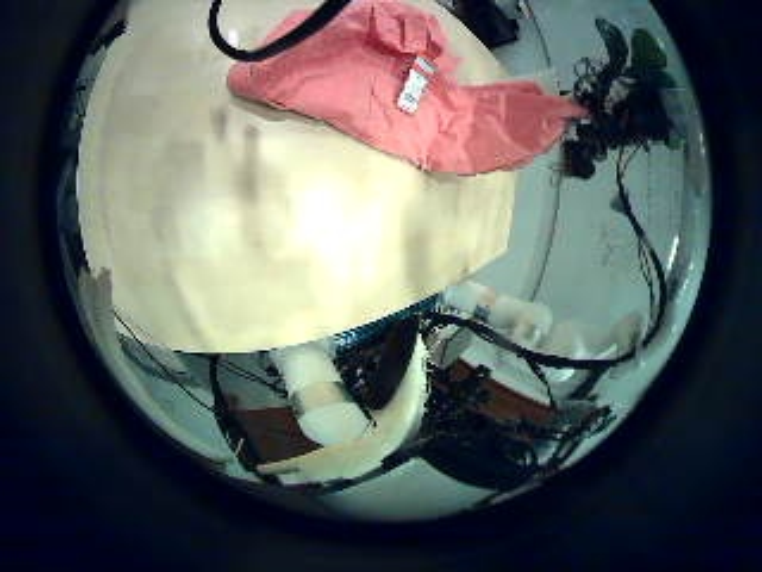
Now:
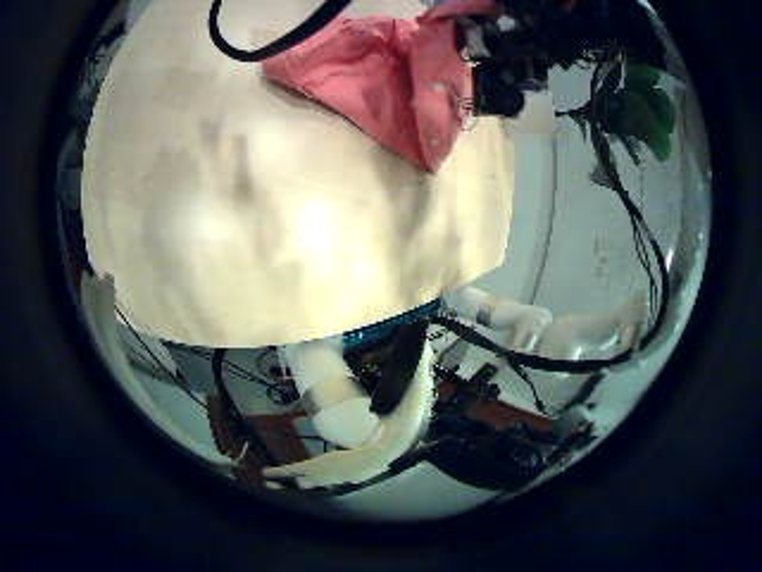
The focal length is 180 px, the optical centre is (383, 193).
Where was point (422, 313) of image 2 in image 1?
[420, 309]
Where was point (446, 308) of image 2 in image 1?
[444, 303]
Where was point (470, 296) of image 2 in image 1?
[469, 291]
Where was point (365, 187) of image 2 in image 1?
[346, 193]
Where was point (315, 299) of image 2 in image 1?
[303, 306]
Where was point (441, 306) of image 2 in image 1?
[439, 301]
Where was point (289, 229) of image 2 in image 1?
[269, 243]
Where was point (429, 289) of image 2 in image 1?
[425, 289]
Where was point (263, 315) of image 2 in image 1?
[255, 322]
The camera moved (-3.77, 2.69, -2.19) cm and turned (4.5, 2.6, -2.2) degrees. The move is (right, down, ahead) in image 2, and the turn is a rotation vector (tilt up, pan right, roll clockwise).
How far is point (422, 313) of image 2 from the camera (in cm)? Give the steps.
Match in image 1: (420, 309)
Lens distortion: too large to triangulate
Depth by eye ~ 45.5 cm
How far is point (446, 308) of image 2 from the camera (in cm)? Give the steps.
Match in image 1: (444, 303)
Lens distortion: too large to triangulate
Depth by eye ~ 49.3 cm
